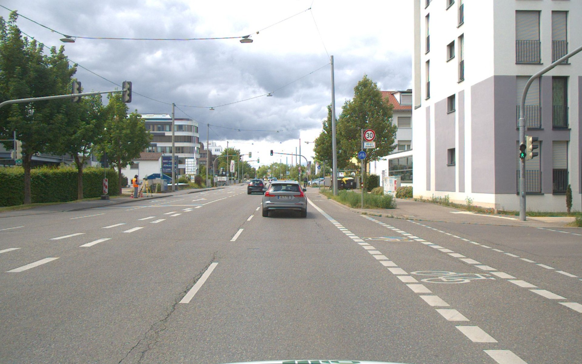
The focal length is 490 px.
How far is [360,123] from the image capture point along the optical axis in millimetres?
28536

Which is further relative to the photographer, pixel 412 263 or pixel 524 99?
pixel 524 99

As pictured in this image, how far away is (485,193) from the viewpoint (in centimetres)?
2348

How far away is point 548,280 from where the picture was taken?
299 inches

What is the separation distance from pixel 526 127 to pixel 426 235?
8.72 meters

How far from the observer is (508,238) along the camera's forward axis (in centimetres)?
1293

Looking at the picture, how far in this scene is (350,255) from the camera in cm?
991

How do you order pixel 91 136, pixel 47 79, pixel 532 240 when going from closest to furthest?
pixel 532 240, pixel 47 79, pixel 91 136

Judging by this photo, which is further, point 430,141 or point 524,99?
point 430,141

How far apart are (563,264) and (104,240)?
9.84m

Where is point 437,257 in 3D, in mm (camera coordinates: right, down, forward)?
(2793, 1479, 9660)

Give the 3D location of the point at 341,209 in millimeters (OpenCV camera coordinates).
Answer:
(2428, 1503, 25794)

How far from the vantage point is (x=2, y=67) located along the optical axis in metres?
28.2

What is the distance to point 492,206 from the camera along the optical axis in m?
22.8

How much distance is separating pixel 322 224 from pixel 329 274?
8988 mm

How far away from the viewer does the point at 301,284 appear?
7.13 meters

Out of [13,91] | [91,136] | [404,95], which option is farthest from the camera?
[404,95]

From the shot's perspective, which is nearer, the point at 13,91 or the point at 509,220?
the point at 509,220

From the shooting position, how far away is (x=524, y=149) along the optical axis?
61.3ft

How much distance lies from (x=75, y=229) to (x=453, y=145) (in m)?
20.5

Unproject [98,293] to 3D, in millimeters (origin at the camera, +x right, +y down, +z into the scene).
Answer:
(-2556, 1406, 6324)

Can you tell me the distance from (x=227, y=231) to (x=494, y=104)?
48.2ft

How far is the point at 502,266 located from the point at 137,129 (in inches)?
1570
